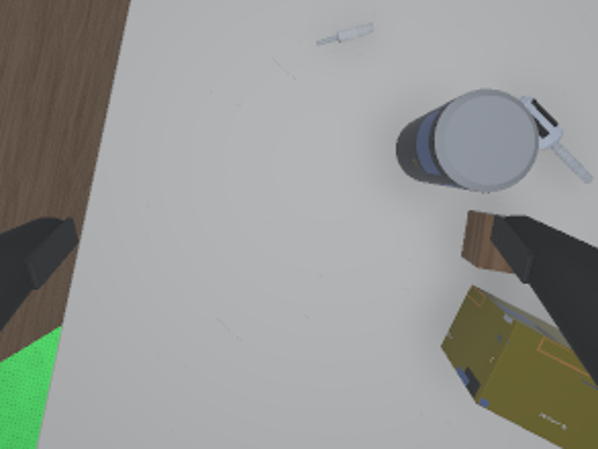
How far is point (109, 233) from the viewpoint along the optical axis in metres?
0.365

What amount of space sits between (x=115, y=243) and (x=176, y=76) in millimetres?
147

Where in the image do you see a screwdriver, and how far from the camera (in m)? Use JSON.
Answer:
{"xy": [552, 137], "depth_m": 0.306}

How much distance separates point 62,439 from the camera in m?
0.392

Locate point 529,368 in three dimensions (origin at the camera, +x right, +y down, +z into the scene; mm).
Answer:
(141, 85, 271)

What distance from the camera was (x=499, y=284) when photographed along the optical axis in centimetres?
35.0

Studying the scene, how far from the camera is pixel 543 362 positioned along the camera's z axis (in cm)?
27.0

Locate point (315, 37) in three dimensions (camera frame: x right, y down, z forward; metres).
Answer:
(0.013, -0.155, 0.330)

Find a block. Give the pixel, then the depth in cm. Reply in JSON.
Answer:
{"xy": [480, 243], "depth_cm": 30.9}

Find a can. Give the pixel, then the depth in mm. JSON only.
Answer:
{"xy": [470, 143], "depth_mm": 206}

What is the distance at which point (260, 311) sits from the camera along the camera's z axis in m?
0.366

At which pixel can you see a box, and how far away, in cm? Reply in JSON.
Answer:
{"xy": [535, 380], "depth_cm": 27.2}

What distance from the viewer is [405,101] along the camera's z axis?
33.3 centimetres

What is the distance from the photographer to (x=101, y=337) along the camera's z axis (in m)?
0.378

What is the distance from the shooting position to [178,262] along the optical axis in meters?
0.365
